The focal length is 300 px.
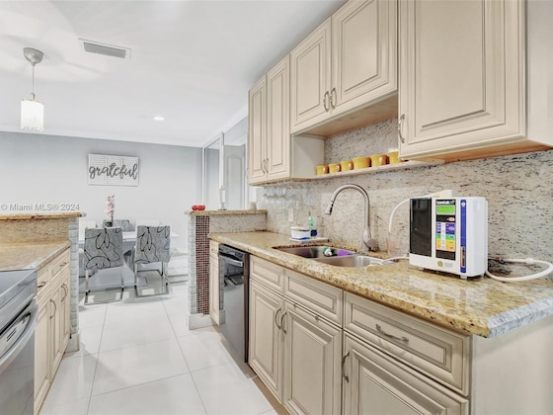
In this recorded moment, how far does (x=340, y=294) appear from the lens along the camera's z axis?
1.23 metres

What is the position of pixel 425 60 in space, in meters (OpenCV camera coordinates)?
(0.62, -0.62, 1.27)

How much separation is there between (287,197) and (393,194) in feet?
4.10

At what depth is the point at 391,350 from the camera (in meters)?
0.99

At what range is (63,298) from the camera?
2140 millimetres

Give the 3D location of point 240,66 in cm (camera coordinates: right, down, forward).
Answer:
(-33, -130, 274)

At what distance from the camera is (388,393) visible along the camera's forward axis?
39.6 inches

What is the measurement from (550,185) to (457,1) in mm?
771

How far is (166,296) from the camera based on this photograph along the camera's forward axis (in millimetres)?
3880

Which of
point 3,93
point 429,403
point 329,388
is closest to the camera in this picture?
point 429,403

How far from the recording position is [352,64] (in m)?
1.69

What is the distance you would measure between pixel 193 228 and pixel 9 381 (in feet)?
6.22

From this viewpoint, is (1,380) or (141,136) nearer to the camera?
(1,380)

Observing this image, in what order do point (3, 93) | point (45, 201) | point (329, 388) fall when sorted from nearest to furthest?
point (329, 388) → point (3, 93) → point (45, 201)

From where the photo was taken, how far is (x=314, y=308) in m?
1.38

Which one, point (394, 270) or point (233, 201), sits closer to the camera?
point (394, 270)

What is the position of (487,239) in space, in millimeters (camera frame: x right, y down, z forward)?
(837, 128, 1211)

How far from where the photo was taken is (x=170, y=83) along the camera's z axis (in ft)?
10.3

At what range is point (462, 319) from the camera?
768 millimetres

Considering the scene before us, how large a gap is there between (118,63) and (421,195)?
2.76 meters

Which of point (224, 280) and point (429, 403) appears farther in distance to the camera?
point (224, 280)

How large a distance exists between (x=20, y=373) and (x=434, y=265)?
1.71 meters

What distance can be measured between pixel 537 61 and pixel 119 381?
276 cm
